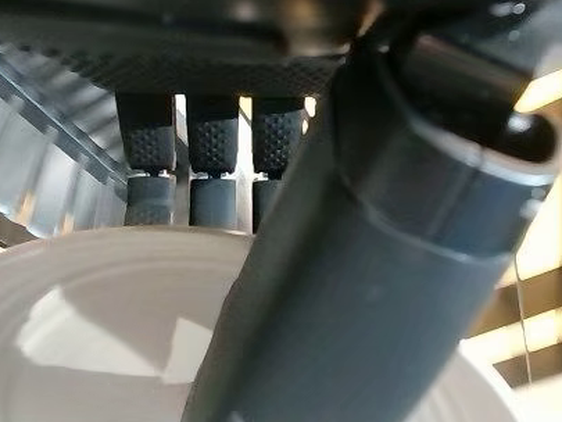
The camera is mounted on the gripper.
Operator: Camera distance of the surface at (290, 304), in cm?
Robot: 5.9
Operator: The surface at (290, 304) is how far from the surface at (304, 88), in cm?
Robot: 5.9
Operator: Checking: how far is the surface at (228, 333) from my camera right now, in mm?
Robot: 68
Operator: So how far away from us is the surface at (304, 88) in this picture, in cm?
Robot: 10.0
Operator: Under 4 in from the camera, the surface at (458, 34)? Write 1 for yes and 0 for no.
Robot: 1
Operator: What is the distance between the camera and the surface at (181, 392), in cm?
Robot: 12.5
